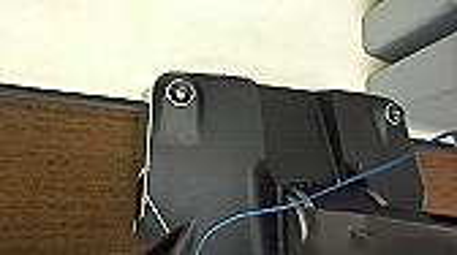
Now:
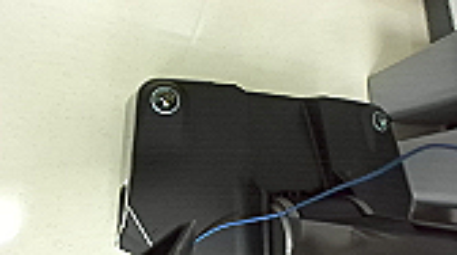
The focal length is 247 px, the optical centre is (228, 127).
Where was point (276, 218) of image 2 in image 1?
[291, 208]
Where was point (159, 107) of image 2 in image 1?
[174, 98]
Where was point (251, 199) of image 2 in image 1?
[265, 190]
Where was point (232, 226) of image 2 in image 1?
[249, 215]
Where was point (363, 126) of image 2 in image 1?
[375, 118]
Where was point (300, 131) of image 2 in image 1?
[312, 123]
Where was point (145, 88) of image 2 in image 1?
[161, 79]
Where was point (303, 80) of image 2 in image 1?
[312, 73]
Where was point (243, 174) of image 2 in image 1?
[257, 166]
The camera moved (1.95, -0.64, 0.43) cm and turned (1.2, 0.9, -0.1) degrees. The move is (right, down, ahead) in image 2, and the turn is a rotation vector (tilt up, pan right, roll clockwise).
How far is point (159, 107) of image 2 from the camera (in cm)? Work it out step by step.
Same point in image 1: (174, 98)
Lens distortion: small
Without the rotation = (174, 98) rotated by (-1.2, -0.9, 0.1) degrees = (170, 103)
Parallax in x = 170 − 159 = 11 px
Pixels from centre = 170 − 228 = -58 px
Depth = (focal length × move right − pixels from centre × move ahead) / parallax = (247 × 1.95 − (-58) × 0.43) / 11 = (481.65 − (-24.94)) / 11 = 506.59 / 11 = 46.1 cm
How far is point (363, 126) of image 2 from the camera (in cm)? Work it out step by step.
Same point in image 1: (375, 118)
Lens distortion: small
Without the rotation = (375, 118) rotated by (-1.2, -0.9, 0.1) degrees = (370, 123)
Parallax in x = 370 − 363 = 7 px, too small to triangulate
Estimated depth ≈ 62.8 cm
